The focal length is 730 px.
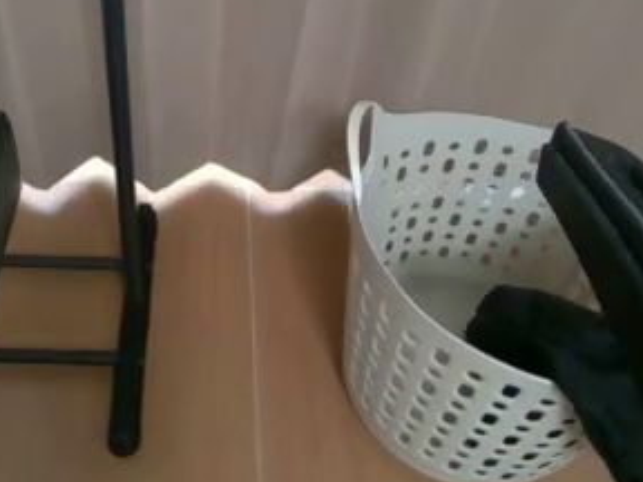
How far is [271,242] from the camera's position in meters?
1.21

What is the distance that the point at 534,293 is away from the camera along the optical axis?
0.80 meters

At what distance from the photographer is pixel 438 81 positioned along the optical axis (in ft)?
3.65

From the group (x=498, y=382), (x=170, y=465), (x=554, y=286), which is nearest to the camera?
(x=498, y=382)

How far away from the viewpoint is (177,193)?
123.4cm

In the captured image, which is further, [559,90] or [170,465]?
[559,90]

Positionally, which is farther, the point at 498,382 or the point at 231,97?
the point at 231,97

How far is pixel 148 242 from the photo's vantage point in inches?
44.37

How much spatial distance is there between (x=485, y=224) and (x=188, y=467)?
53.0cm

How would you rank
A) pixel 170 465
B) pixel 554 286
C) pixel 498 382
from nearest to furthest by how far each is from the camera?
pixel 498 382 < pixel 170 465 < pixel 554 286

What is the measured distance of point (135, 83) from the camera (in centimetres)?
102.3

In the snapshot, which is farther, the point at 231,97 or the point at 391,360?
the point at 231,97

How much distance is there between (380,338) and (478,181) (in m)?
0.32

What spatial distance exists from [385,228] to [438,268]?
15.4 centimetres

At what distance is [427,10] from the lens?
99.9 centimetres

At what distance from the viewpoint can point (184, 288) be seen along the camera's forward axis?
1.12m

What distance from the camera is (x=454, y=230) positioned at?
3.594 feet

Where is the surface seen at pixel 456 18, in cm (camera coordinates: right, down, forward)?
(18.6, -30.9, 102.2)

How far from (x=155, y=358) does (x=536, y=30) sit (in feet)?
2.34

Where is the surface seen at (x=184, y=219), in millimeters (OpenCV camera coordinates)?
(-231, -35, 1213)

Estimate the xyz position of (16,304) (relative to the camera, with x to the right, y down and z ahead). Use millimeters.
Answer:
(-445, 95, 1036)

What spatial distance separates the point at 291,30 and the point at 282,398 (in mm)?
506

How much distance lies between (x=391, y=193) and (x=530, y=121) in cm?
35.3
